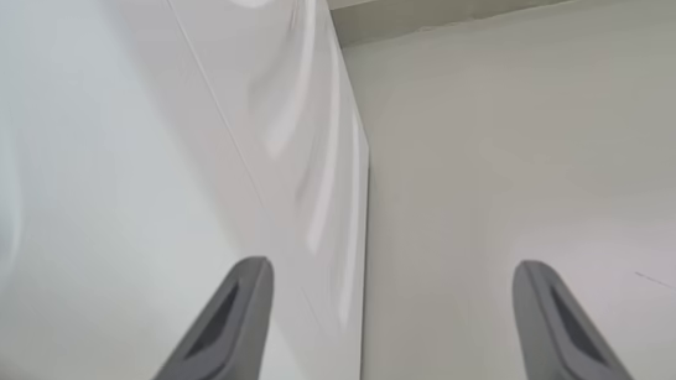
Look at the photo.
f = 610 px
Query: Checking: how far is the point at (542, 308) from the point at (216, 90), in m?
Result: 0.269 meters
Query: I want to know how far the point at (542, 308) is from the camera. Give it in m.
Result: 0.084 meters
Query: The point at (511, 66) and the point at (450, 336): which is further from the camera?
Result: the point at (511, 66)
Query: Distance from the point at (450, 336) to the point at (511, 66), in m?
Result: 0.465 meters
